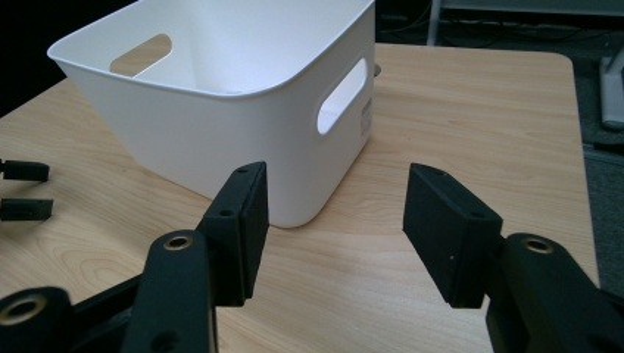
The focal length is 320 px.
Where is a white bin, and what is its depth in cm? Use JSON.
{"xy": [253, 93], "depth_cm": 17.3}
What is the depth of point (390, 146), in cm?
34.1
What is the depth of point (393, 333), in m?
0.218
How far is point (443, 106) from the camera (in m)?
0.373
